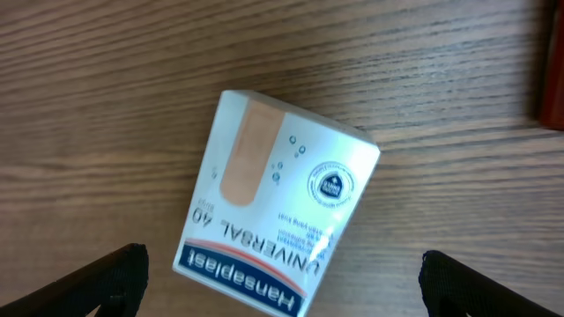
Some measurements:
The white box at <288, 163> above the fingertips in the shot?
yes
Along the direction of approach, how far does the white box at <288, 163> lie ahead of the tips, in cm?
5.4
